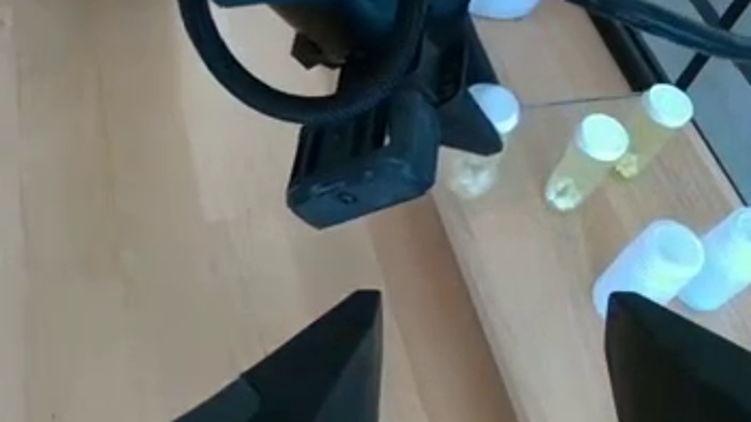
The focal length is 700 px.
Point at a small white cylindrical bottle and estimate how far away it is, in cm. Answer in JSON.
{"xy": [743, 245], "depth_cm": 35.0}
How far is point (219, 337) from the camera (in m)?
0.369
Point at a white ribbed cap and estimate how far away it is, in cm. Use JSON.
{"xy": [497, 99], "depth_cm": 33.8}
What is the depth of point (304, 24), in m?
0.254
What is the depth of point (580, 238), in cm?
40.1
